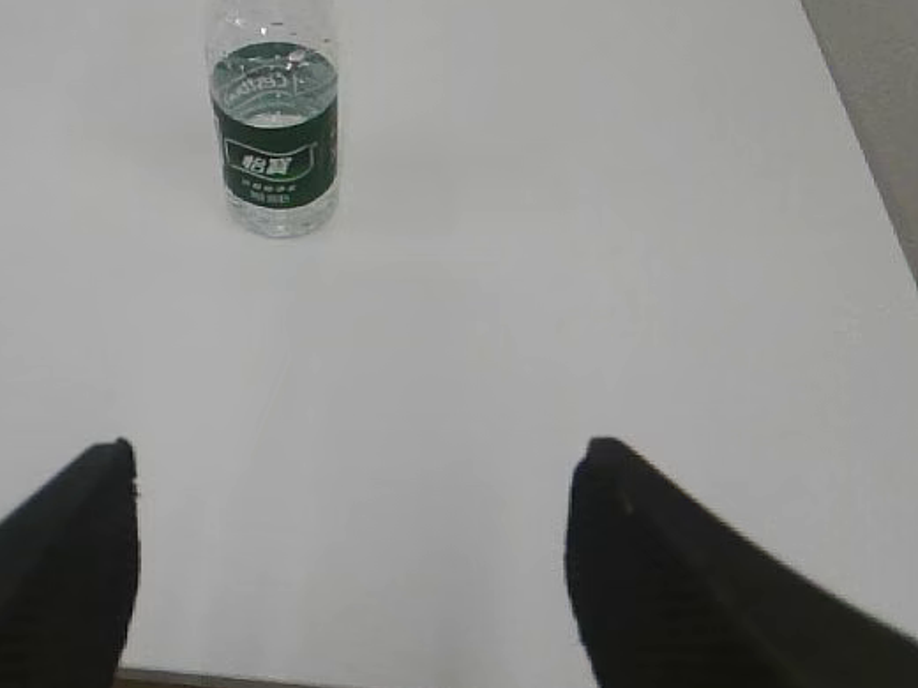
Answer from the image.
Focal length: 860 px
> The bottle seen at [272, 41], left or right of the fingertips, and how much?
left 2.7 centimeters
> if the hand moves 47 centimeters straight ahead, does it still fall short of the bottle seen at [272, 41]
nope
